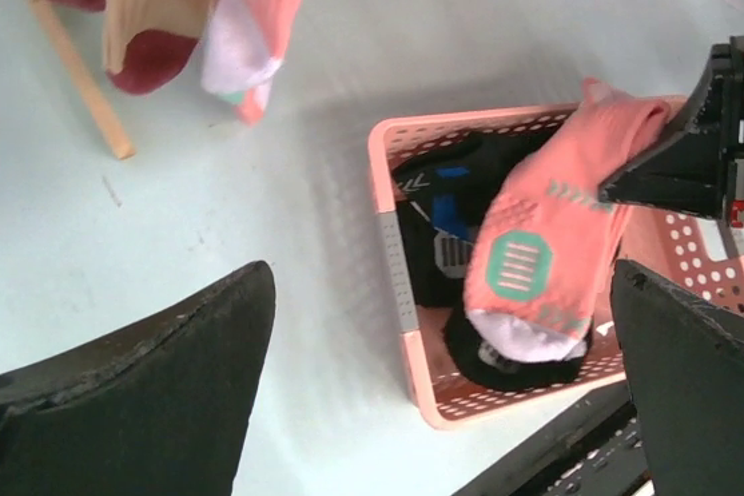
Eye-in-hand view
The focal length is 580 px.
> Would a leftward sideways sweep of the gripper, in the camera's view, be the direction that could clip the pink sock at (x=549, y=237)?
no
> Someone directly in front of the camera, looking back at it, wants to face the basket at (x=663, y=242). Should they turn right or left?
left
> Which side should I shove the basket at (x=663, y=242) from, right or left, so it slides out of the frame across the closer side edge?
left
